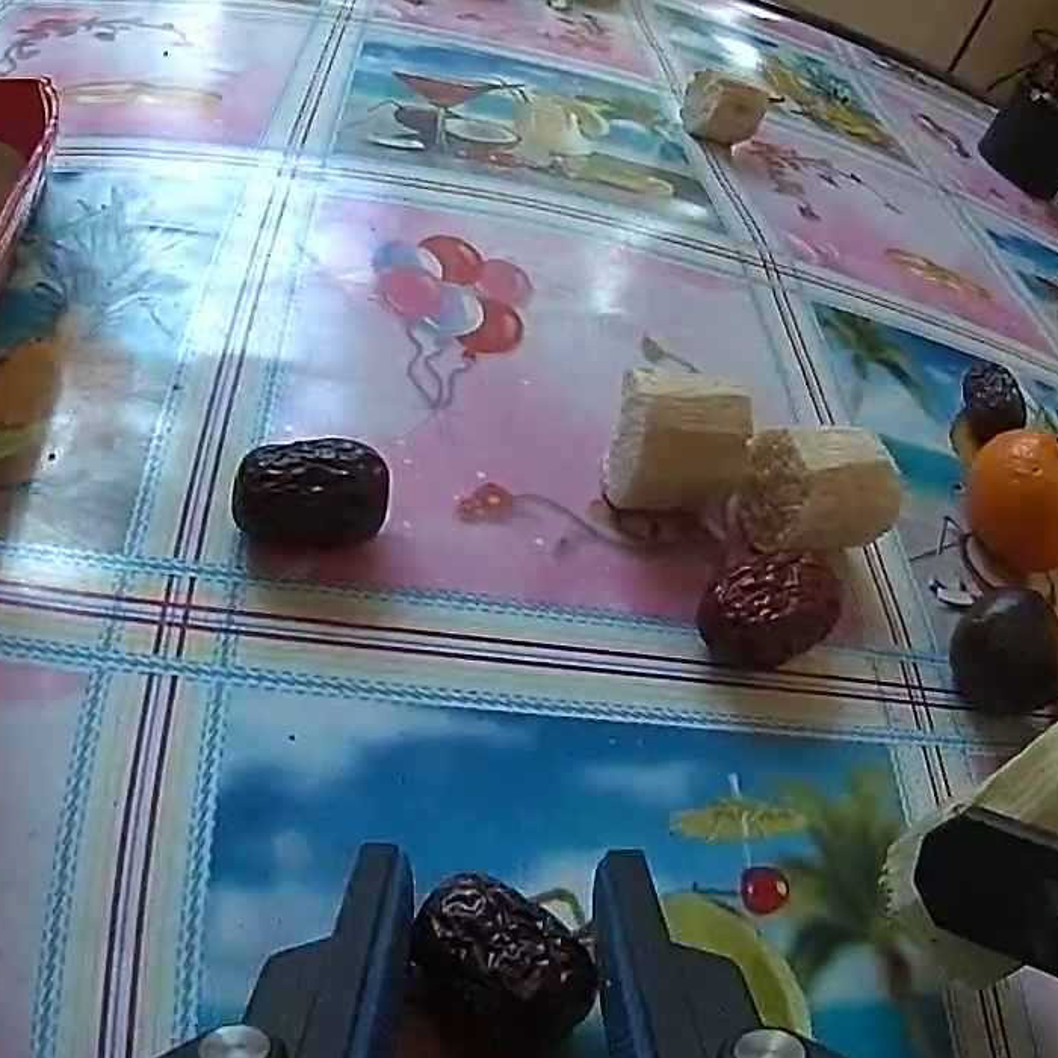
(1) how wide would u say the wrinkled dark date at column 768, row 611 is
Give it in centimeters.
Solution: Roughly 1.9 cm
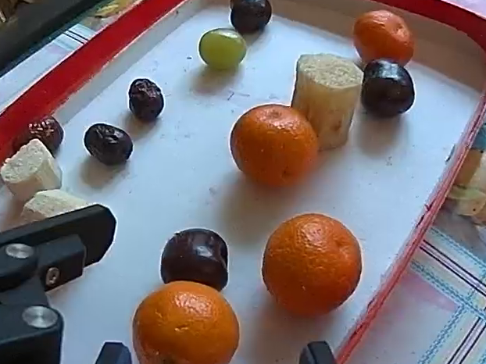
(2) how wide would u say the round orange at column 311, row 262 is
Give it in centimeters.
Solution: Roughly 3.4 cm
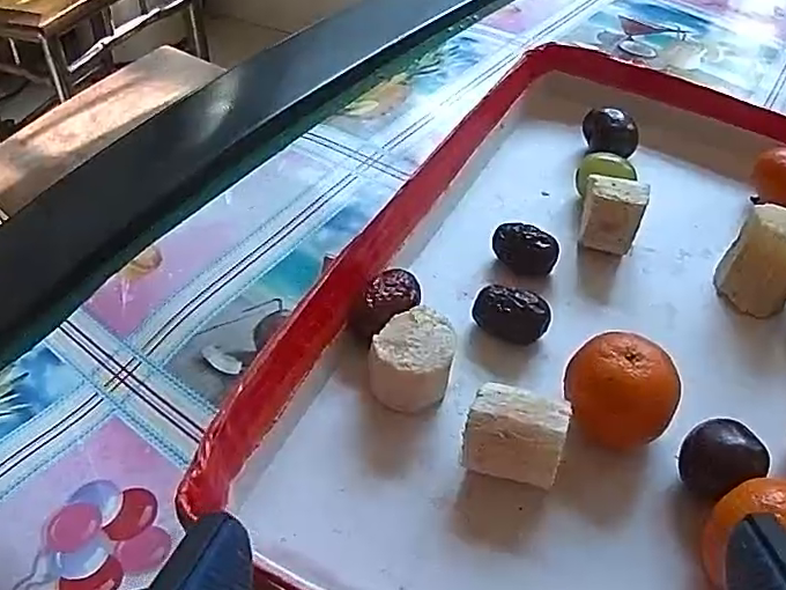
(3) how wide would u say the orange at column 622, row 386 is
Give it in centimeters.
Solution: Roughly 3.6 cm
